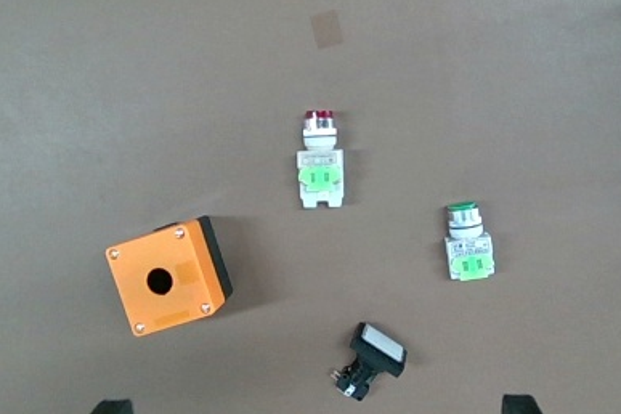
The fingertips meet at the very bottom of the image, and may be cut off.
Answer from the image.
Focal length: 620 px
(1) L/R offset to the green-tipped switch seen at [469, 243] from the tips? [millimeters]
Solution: 100 mm to the right
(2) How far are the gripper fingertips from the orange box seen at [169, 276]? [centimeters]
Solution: About 37.0 cm
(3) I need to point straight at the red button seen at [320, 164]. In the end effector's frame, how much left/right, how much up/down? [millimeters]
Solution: 25 mm to the left, then 41 mm up
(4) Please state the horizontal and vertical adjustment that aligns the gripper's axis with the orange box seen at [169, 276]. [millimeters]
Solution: 146 mm to the left, then 49 mm down
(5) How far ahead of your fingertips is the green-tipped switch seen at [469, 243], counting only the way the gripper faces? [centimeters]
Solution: About 35.9 cm
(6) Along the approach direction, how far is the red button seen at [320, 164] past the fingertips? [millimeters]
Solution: About 365 mm
